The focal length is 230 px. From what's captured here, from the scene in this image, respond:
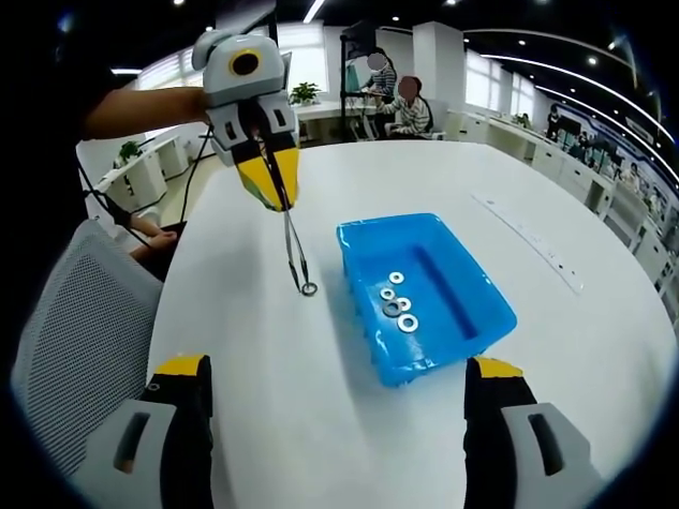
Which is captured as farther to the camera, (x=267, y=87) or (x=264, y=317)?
(x=264, y=317)

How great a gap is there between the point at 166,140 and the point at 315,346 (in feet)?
14.217

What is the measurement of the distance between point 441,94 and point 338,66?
1.897 metres

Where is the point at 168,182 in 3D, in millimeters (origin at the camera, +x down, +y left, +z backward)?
(-1267, 2973, -2986)

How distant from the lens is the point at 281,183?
164 mm

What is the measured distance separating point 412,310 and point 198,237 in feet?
1.149

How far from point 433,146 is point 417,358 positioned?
30.64 inches

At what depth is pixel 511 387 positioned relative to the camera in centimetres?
5.9

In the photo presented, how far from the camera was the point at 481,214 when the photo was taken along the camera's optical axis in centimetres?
35.6

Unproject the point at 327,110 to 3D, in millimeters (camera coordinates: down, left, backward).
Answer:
(-1348, 114, -1818)

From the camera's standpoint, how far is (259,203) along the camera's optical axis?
0.410 m

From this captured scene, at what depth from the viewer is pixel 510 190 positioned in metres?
0.448

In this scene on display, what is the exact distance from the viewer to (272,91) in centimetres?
17.4

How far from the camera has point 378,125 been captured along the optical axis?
6.834 ft

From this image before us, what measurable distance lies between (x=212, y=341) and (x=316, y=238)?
0.628ft

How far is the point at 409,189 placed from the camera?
0.427 m

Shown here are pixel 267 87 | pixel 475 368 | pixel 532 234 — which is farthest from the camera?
pixel 532 234

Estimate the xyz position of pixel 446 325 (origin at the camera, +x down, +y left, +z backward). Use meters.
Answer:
(0.070, -0.106, -0.199)

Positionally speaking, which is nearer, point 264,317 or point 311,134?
point 264,317

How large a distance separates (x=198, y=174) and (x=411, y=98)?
3142mm

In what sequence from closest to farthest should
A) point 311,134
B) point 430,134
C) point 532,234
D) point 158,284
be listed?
1. point 158,284
2. point 532,234
3. point 430,134
4. point 311,134

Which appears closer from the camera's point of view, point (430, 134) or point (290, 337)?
point (290, 337)

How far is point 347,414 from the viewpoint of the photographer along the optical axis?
14.6 cm
